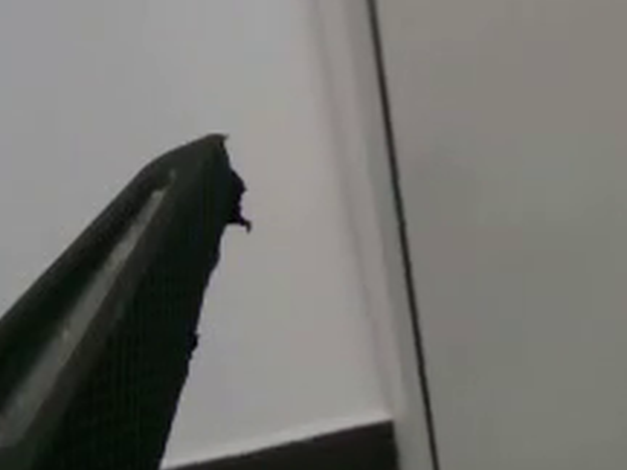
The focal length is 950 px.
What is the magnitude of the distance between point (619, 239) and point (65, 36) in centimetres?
34.9

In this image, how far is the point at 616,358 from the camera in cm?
45.0

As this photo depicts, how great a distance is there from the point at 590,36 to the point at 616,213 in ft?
0.29

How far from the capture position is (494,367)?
0.44 m

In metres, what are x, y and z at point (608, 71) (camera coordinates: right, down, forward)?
(0.115, -0.065, 0.358)

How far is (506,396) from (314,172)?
0.811ft

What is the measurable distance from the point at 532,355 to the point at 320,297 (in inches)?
11.07

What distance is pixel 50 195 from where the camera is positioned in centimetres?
64.0

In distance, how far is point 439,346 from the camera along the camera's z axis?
42.4 cm

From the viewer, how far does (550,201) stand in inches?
15.32

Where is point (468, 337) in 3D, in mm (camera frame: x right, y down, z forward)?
(70, 46, 425)

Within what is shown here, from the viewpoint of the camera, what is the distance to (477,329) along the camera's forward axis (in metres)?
0.42

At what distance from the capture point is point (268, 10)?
23.02 inches

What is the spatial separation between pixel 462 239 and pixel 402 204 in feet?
0.11

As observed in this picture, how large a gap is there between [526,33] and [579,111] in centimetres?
4.3

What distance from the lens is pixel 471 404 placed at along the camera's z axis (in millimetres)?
450

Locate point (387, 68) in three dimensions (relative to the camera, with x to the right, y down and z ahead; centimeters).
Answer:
(2.7, -6.1, 34.3)

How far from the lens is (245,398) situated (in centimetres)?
74.4
